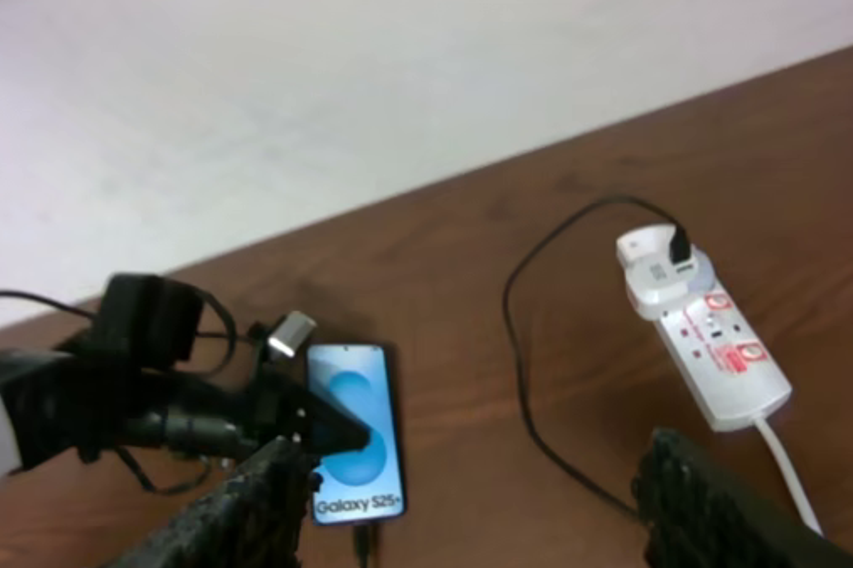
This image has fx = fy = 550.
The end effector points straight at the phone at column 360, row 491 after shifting 0.08 m left and 0.27 m down.
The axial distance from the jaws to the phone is 0.27 m.
